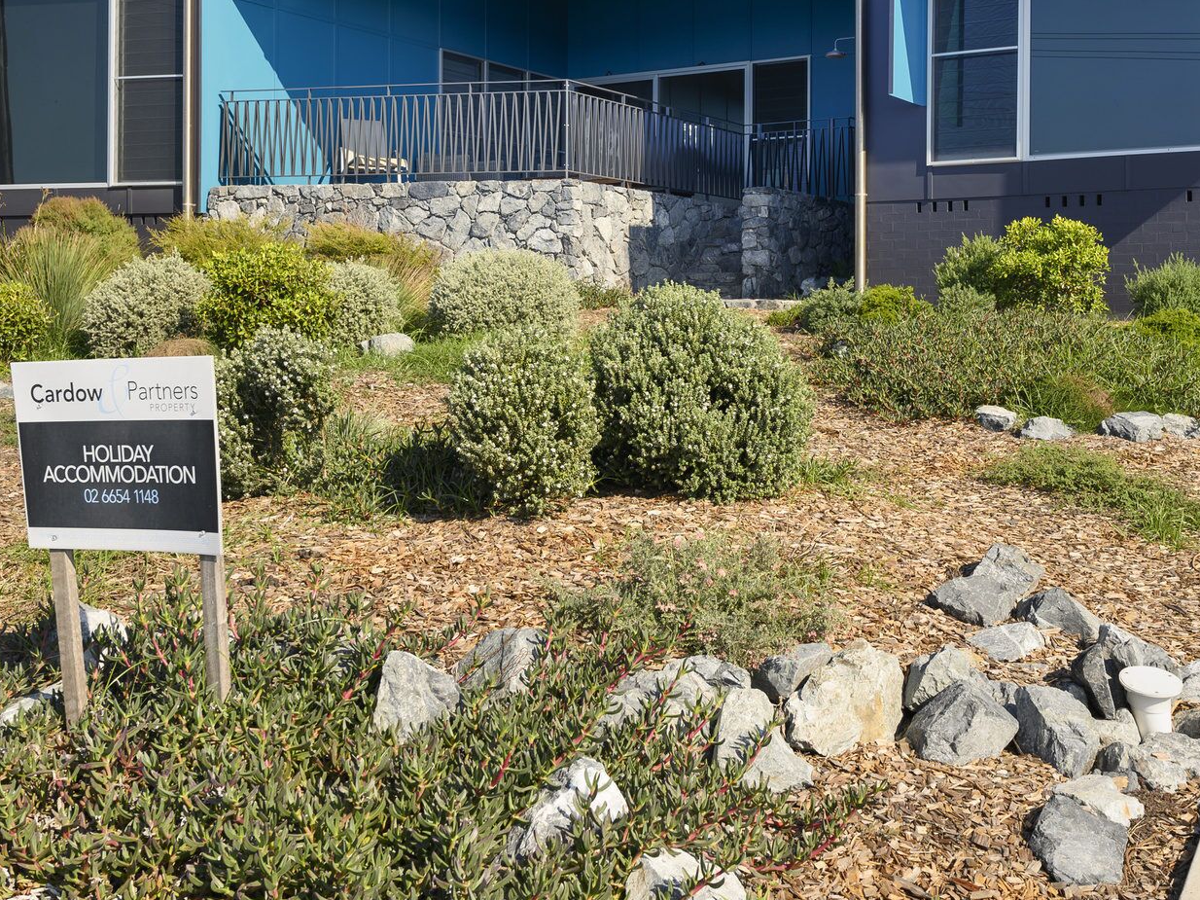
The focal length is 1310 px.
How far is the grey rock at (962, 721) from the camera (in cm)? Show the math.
Edge pixels: (916, 753), (990, 689)
True span ≈ 26.6 cm
Span in the image = √((990 - 916)² + (753 - 689)²) = 98 px
Depth = focal length · true span / span in the image = 1310 · 26.6 / 98 = 355.6 cm
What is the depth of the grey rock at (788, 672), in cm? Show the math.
Edge pixels: (769, 697), (828, 644)
True span ≈ 22.6 cm
Span in the image = √((828 - 769)² + (697 - 644)²) = 79 px
Depth = focal length · true span / span in the image = 1310 · 22.6 / 79 = 374.8 cm
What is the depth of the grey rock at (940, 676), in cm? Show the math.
Edge pixels: (902, 701), (977, 657)
True span ≈ 24.9 cm
Span in the image = √((977 - 902)² + (701 - 657)²) = 87 px
Depth = focal length · true span / span in the image = 1310 · 24.9 / 87 = 374.9 cm
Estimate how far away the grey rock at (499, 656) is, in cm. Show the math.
Edge pixels: (457, 662), (537, 662)
True span ≈ 22.2 cm
Span in the image = 537 - 457 = 80 px
Depth = focal length · true span / span in the image = 1310 · 22.2 / 80 = 363.5 cm
